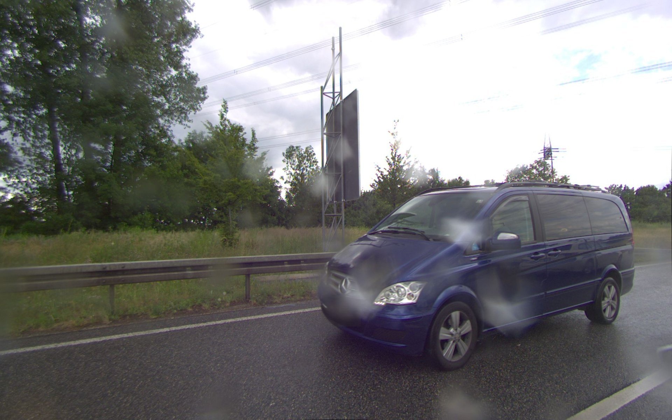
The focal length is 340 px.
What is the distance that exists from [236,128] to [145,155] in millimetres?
16832

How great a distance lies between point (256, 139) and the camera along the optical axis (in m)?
14.7

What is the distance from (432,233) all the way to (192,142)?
38.4 metres

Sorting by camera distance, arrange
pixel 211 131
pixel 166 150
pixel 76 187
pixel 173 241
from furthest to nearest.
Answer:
pixel 166 150 → pixel 76 187 → pixel 211 131 → pixel 173 241

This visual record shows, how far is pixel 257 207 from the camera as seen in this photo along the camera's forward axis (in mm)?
32762

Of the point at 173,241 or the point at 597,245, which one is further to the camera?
the point at 173,241

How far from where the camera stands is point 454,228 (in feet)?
15.6

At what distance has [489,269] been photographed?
377 centimetres

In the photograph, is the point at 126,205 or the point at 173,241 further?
the point at 126,205

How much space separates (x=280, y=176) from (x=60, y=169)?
19602 mm

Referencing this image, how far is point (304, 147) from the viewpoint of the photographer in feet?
132

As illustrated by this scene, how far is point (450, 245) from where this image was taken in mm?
4391

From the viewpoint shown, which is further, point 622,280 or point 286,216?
point 286,216

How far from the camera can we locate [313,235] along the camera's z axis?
51.0 ft

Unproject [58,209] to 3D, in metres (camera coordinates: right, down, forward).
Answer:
(-20.80, -0.21, 25.61)

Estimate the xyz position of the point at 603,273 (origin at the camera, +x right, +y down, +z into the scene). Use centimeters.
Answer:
(372, 82, 483)

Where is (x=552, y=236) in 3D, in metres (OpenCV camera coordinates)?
(2.55, 0.28, 4.11)

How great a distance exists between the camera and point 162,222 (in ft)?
96.5

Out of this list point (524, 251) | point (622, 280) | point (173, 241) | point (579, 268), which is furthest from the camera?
point (173, 241)

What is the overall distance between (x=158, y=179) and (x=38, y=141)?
24.9 ft

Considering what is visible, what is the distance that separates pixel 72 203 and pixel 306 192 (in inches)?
767

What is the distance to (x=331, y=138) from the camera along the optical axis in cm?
898

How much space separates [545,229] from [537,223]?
0.12 metres
